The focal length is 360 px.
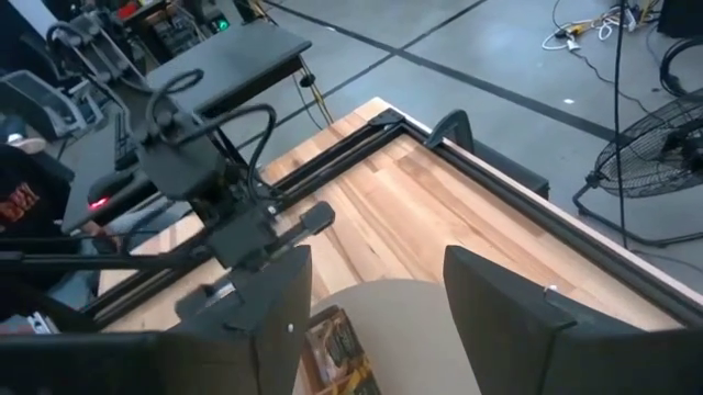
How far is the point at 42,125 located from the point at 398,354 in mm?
4069

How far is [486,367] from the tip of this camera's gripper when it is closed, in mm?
40

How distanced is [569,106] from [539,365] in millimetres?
2110

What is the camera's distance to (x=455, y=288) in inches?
3.90

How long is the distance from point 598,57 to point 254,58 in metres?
1.983

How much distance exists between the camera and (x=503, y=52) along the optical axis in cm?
236.1

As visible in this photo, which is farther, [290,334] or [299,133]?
[299,133]

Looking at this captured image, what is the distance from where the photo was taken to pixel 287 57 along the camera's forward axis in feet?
2.959

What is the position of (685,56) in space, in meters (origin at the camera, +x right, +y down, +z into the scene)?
(1.599, -0.677, 1.672)

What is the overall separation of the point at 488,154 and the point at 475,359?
1.022 meters

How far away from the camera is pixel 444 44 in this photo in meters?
2.727

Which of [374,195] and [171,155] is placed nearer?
[171,155]

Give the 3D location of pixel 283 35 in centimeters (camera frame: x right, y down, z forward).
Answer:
(-18.1, -46.1, 99.7)

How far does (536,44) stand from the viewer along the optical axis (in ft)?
7.463

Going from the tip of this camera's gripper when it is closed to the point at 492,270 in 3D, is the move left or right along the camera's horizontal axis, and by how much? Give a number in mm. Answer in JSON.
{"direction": "right", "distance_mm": 24}

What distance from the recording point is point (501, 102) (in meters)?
2.017

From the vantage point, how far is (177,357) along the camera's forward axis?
1.39 inches

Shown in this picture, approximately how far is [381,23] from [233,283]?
3.593 metres

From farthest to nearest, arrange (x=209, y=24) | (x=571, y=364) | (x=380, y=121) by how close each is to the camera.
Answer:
1. (x=209, y=24)
2. (x=380, y=121)
3. (x=571, y=364)

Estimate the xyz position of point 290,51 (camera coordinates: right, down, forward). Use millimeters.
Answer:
(-147, -378, 903)

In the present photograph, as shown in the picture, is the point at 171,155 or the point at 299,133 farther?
the point at 299,133

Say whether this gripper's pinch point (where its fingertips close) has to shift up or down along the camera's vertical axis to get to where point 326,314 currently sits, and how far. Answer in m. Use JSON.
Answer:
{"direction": "down", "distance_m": 0.121}

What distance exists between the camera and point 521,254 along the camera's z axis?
469 millimetres

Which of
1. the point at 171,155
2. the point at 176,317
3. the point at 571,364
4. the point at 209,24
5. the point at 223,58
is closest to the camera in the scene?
the point at 571,364

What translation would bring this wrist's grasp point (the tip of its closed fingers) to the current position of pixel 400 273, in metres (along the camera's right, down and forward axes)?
(0.065, 0.089, 0.407)

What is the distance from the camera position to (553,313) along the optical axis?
0.214 feet

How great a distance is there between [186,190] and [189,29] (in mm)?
3955
